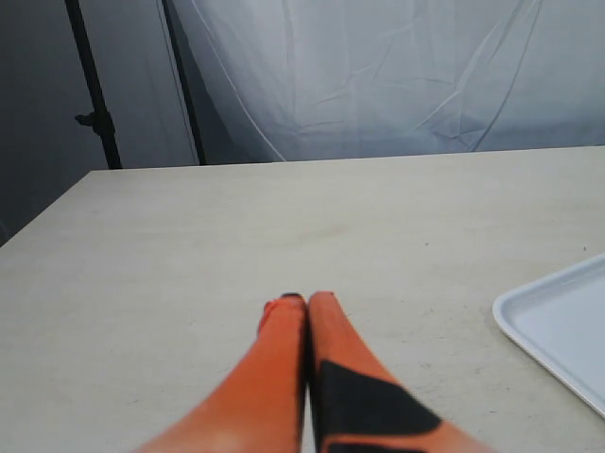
the spot at column 136, row 425 depth estimate (centimetres): 33.3
real distance the spot at column 443, row 255 to the spot at column 43, row 38 (centimetres): 97.4
more distant of the spot at column 510, row 336 / the spot at column 443, row 255: spot at column 443, row 255
the spot at column 534, row 27–the spot at column 136, row 425 distance (centimetres): 72.0
the spot at column 510, row 336 / the spot at column 232, row 149 distance (centimetres): 63.8
the spot at column 43, row 38 depth (from camera) (centimetres): 101.6
the spot at column 534, row 27 observed depth (centimetres): 69.4
